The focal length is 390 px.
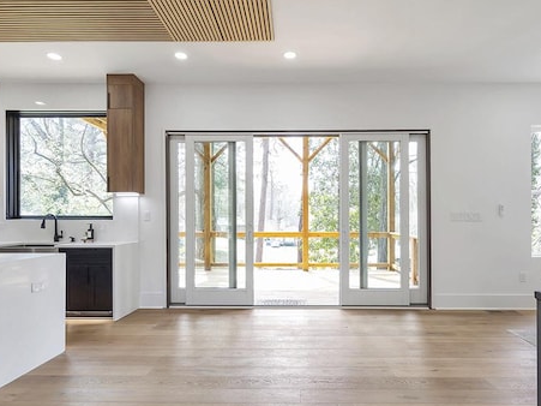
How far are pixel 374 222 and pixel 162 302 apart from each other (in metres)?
2.93

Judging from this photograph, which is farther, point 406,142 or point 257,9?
point 406,142

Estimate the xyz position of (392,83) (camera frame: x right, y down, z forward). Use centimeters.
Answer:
(159, -154, 505)

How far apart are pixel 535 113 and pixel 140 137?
16.6 ft

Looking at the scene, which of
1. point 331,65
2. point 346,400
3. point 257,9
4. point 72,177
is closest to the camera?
point 346,400

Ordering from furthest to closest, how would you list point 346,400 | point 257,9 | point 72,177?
point 72,177 → point 257,9 → point 346,400

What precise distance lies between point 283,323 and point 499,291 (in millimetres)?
2861

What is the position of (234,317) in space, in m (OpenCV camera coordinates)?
(-0.41, 1.33, 4.54)

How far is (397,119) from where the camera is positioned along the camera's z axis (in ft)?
16.6

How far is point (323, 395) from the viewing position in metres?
2.48

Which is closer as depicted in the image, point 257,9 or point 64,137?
point 257,9

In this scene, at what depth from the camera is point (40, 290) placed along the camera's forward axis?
3.14 m

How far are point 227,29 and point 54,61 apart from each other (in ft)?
7.27

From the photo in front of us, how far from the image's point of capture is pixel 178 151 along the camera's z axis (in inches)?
210

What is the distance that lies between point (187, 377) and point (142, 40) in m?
3.02

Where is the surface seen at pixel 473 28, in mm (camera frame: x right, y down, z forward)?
(1844, -1582, 3526)

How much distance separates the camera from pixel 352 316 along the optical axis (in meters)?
4.52

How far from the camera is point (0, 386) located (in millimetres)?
2712

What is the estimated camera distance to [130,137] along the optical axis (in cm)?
486

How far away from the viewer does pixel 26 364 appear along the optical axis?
298 centimetres

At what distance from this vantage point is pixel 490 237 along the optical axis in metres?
4.89

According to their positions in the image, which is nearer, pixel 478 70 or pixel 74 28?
pixel 74 28

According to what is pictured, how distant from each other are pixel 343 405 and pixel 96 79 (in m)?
4.70
